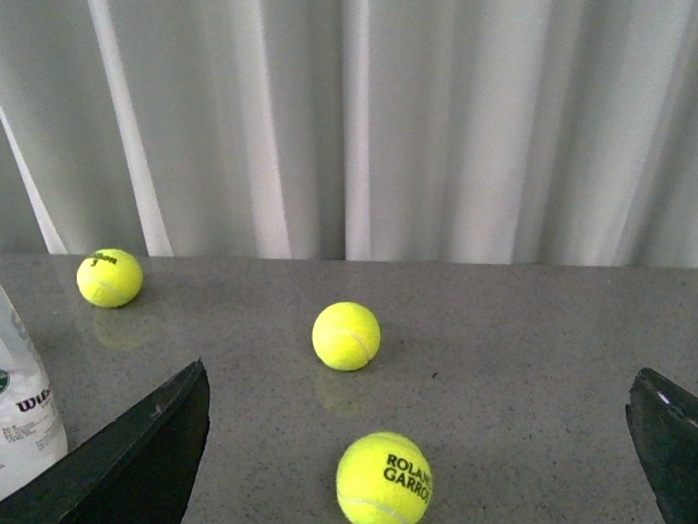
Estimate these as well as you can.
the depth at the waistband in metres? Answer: I can't spot any waistband.
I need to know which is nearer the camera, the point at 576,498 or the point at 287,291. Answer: the point at 576,498
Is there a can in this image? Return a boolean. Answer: true
